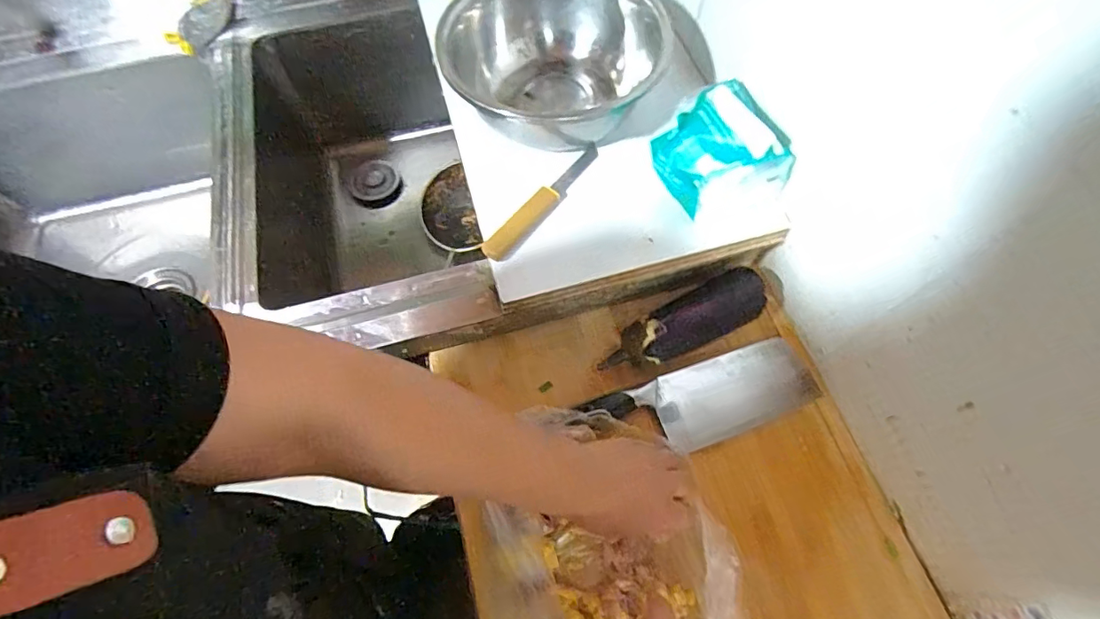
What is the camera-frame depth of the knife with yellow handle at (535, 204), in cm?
52.6
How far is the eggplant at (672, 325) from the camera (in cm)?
52.0
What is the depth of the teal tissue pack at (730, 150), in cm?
50.0
